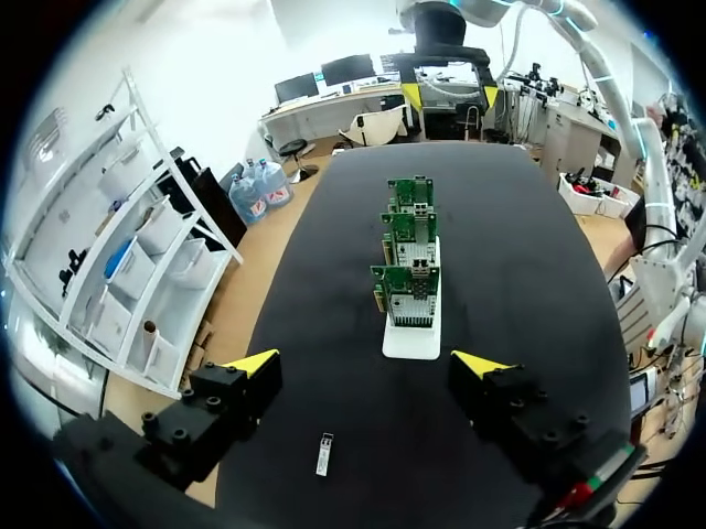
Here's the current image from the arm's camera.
Input: Estimate the distance from the camera to the optical module at x=324, y=452. Measure in inches. Leave out the unit.
Output: 9.1
Input: What distance is the point at x=332, y=252 from the camera at, in inches? Leave out the unit.
Output: 17.8
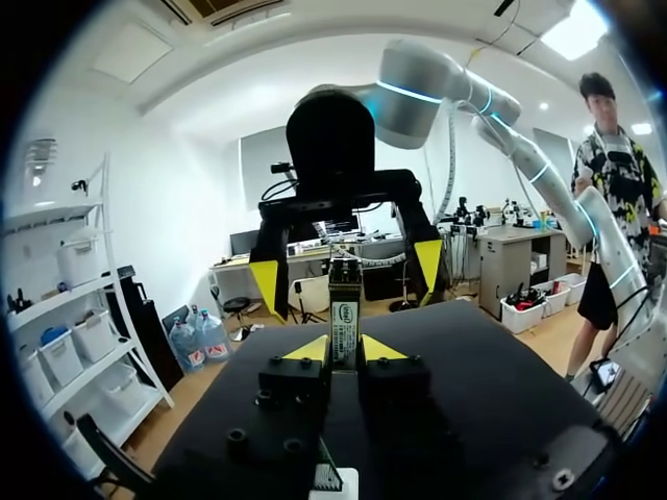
Input: Estimate the distance from the camera to the point at x=283, y=139. Measure in inches. Leave out the unit.
Output: 110.2
Input: What distance is the optical module at x=344, y=314 from the camera at, in inches? Leave out the unit.
Output: 4.0
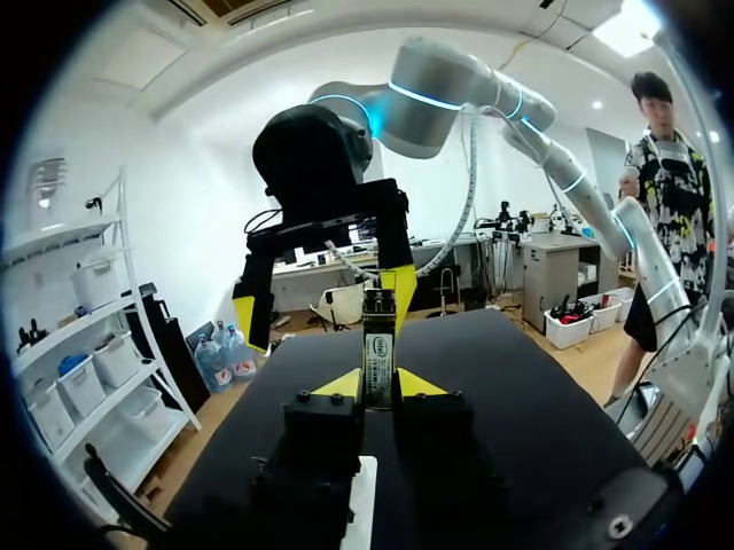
Input: Estimate the distance from the camera to the point at x=494, y=283. Measure in inches. Leave out the unit.
Output: 101.6
Input: What distance is the optical module at x=377, y=345 from the camera at, in inches? Leave out the unit.
Output: 4.6
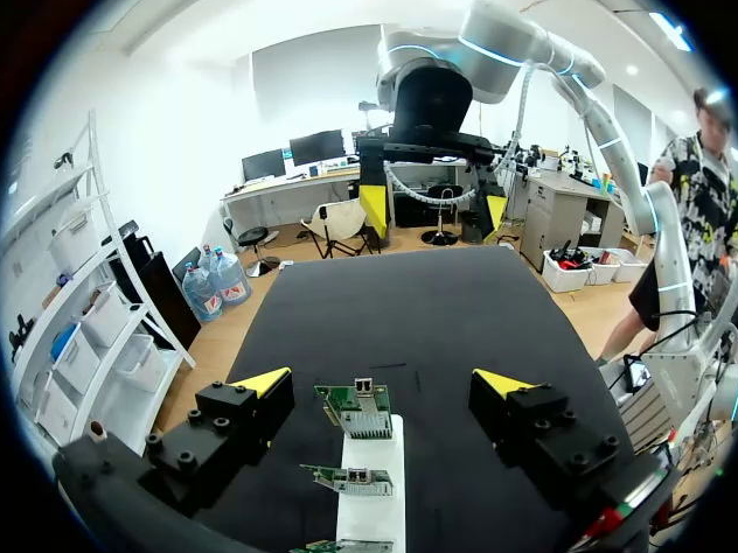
Input: Estimate the distance from the camera to the silver metal cage at x=367, y=390. Measure in inches. Leave out the unit.
Output: 7.7
Input: What distance is the point at x=552, y=152 from the camera at, in inches? Leave out the unit.
Output: 75.8
